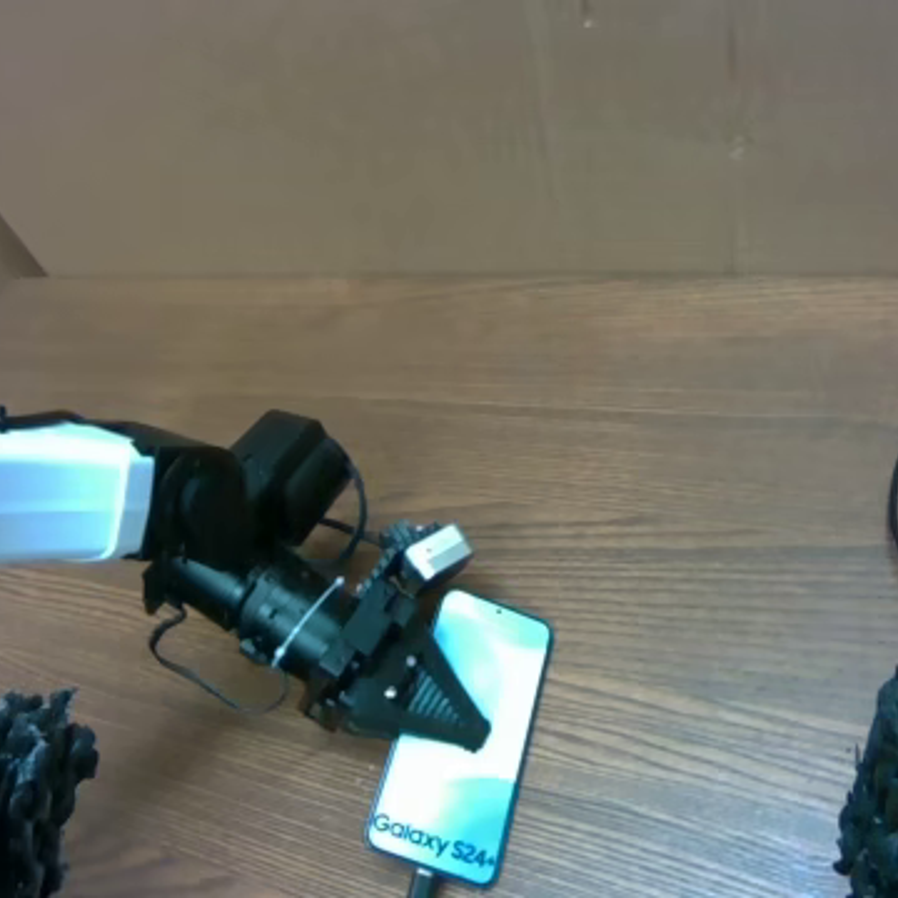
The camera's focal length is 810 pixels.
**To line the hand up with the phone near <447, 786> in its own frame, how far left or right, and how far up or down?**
15 mm left / 294 mm down.

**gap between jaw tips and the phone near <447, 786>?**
About 395 mm.

